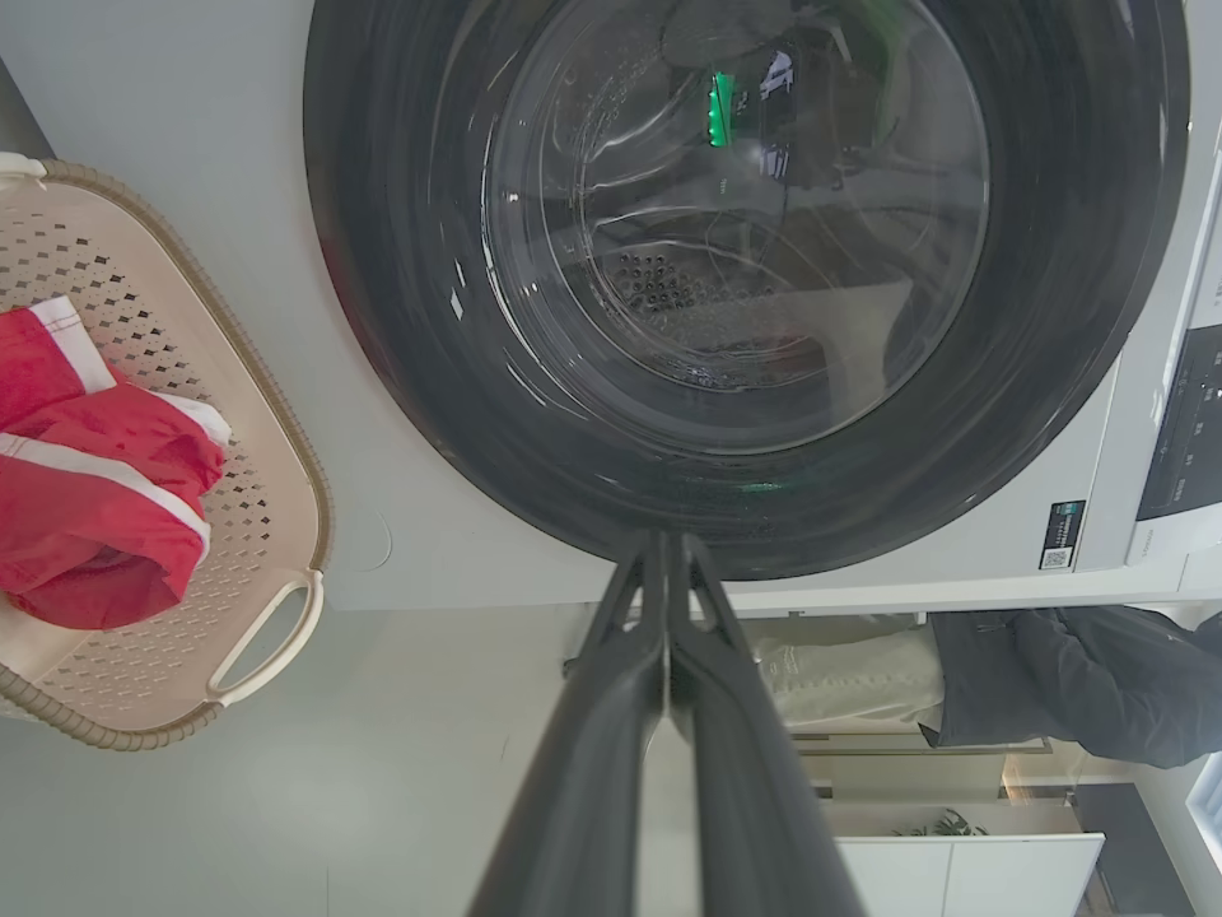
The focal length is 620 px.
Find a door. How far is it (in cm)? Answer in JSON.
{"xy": [740, 255], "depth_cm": 40.1}
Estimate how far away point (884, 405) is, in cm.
40.6
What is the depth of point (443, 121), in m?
0.324
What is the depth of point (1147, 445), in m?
0.401
